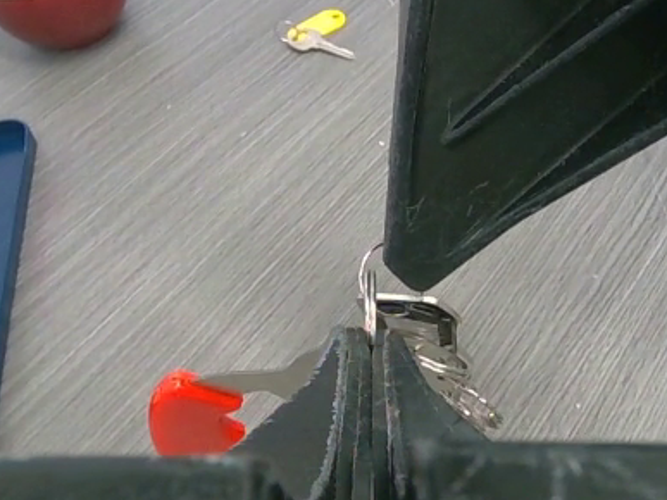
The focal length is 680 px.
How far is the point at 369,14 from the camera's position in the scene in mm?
512

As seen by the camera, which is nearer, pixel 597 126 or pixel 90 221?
pixel 597 126

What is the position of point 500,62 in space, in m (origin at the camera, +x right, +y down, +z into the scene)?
(0.032, -0.035, 0.126)

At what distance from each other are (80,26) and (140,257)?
0.675ft

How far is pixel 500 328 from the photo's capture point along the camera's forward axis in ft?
1.091

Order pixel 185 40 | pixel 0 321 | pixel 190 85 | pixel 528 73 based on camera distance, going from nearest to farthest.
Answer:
1. pixel 528 73
2. pixel 0 321
3. pixel 190 85
4. pixel 185 40

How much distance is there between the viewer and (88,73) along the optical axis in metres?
0.503

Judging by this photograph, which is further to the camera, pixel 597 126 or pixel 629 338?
pixel 629 338

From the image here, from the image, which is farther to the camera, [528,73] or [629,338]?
[629,338]

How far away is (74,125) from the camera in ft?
1.537

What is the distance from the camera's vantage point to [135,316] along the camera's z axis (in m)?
0.364

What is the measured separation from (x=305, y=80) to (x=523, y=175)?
0.354 m

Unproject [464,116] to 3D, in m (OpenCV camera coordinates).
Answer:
(0.026, -0.026, 0.131)

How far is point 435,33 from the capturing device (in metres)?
0.123

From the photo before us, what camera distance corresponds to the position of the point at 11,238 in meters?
0.405

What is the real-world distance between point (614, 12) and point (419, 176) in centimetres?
4.7

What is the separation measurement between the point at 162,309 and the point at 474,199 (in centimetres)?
25.8

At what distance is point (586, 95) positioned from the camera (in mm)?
128

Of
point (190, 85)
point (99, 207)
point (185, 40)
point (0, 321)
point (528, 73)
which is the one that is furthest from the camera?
point (185, 40)

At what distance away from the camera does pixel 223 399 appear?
0.583 feet

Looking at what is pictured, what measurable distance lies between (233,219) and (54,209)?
113 mm

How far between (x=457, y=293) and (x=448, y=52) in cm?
23.4

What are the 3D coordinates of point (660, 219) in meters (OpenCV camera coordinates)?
(0.182, -0.017, 0.362)
